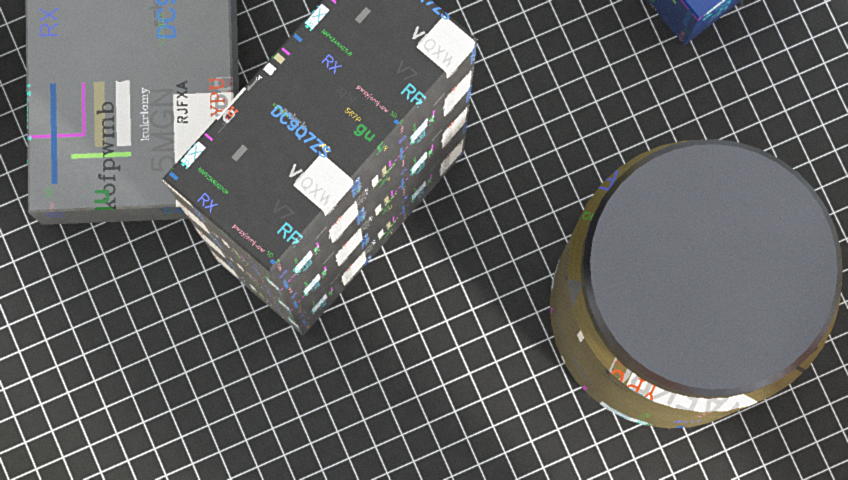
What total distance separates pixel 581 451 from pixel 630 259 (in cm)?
12.7

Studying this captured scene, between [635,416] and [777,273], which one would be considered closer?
[777,273]

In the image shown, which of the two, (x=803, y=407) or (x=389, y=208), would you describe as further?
(x=803, y=407)

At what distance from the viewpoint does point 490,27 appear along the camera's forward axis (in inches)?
30.44

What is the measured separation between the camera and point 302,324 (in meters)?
0.729

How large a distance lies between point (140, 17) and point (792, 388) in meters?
0.269

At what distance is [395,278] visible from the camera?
75.9 centimetres

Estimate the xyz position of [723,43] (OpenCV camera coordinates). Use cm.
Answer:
(11.1, -7.3, 77.3)

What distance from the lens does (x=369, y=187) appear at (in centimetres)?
62.7

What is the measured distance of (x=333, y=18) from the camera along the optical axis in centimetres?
59.4

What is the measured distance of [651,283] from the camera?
643 mm

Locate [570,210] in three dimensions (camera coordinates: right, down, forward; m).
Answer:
(0.053, -0.011, 0.763)

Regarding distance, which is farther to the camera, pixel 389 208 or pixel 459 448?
pixel 459 448

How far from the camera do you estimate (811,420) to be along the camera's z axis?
2.468 ft

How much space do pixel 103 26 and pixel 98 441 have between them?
0.486ft

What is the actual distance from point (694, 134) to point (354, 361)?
150 millimetres

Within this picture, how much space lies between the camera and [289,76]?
592 mm
